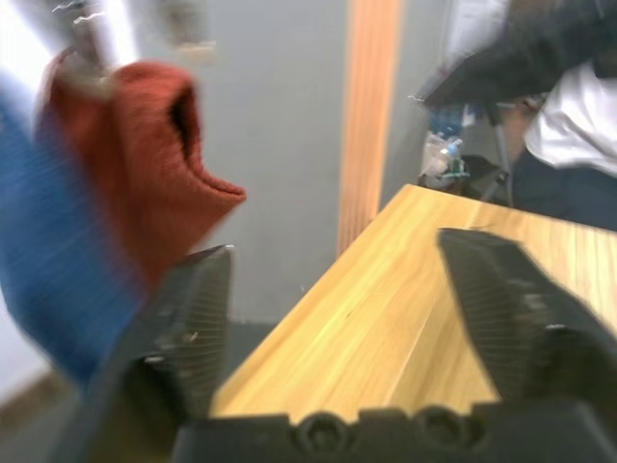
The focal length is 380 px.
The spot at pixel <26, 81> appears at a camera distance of 142mm.
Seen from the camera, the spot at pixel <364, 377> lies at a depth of 261mm.
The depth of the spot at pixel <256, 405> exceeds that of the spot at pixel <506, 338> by 168mm.
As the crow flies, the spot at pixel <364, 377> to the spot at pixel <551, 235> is 301mm.
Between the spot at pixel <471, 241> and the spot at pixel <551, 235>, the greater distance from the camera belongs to the spot at pixel <551, 235>.
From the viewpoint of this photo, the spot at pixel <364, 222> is 466mm away.
